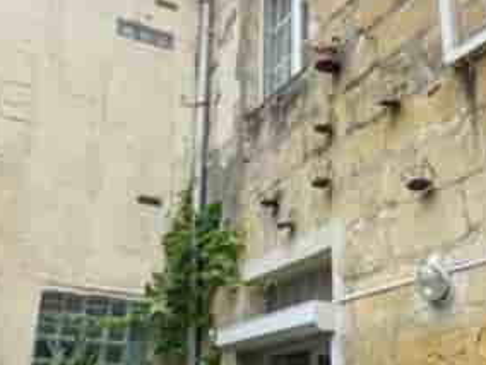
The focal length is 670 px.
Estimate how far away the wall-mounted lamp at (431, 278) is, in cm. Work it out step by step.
Edges: (434, 254), (434, 309)
Physical span ≈ 28.9 cm
Span in pixels = 309 - 254 = 55 px
Distance from the camera = focal length · physical span / span in pixels = 670 · 28.9 / 55 = 352.1 cm
